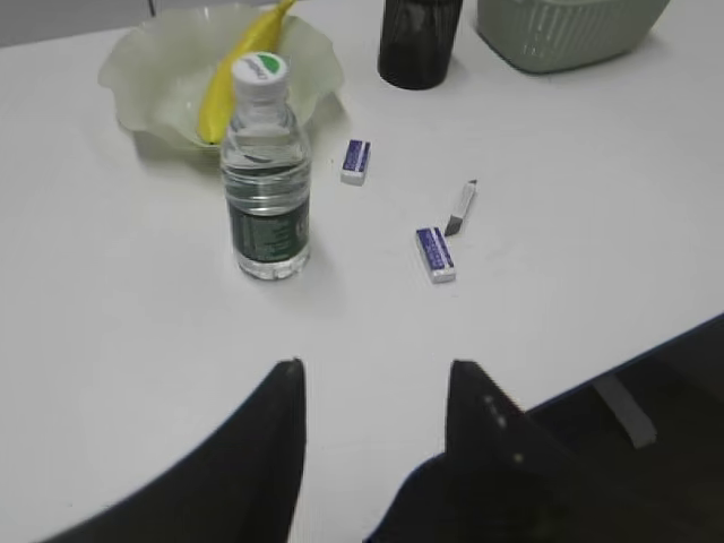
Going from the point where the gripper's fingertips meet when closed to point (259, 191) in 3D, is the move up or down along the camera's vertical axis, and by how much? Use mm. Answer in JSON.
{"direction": "up", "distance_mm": 68}

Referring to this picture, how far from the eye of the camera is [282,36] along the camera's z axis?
561 mm

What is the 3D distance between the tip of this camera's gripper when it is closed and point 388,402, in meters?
0.263

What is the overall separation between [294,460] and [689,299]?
43.8 centimetres

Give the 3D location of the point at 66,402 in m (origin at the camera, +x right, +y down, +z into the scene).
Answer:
(-0.188, 0.097, 0.356)

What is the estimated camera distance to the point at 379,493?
0.337 m

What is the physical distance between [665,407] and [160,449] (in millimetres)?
1147

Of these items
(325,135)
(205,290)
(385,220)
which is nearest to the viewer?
(205,290)

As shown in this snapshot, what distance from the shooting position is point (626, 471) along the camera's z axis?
1.090 meters

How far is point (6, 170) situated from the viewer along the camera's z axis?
18.79 inches

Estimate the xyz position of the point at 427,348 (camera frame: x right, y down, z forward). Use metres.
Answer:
(0.047, 0.072, 0.401)

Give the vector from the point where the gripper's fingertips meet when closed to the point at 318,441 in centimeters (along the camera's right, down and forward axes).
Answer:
(-3.0, 9.0, 23.2)

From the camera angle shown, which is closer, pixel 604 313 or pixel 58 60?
pixel 604 313

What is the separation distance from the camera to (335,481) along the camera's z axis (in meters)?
0.339

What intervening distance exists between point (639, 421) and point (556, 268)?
2.772 ft

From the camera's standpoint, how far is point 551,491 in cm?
7.2

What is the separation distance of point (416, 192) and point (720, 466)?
1016 millimetres

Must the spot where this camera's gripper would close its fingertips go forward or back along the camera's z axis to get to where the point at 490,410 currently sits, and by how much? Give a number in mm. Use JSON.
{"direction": "back", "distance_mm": 26}

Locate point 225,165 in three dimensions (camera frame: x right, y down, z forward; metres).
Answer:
(-0.086, -0.053, 0.349)

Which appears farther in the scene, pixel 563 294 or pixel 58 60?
pixel 58 60

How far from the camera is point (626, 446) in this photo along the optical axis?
3.674 ft

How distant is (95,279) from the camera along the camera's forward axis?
415mm

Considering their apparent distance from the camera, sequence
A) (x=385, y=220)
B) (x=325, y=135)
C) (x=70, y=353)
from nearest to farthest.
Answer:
(x=70, y=353) → (x=385, y=220) → (x=325, y=135)

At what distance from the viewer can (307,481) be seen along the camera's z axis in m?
0.337

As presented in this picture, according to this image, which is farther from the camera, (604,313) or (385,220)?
(385,220)

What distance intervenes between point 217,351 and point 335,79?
10.68 inches

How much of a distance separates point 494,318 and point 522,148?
206 millimetres
